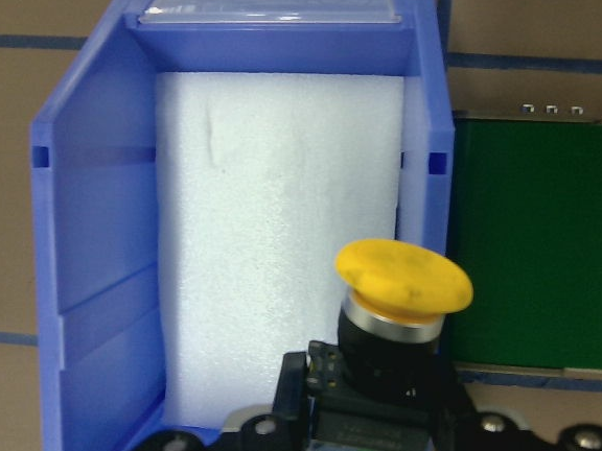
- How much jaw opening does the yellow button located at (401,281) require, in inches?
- That'd be about 1.5 in.
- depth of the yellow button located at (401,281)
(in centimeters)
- The yellow button located at (401,281) sits about 13.3 cm away.
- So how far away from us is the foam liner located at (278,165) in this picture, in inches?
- That's 13.2 in.
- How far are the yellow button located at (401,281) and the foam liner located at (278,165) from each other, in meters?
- Somewhere around 0.216 m.
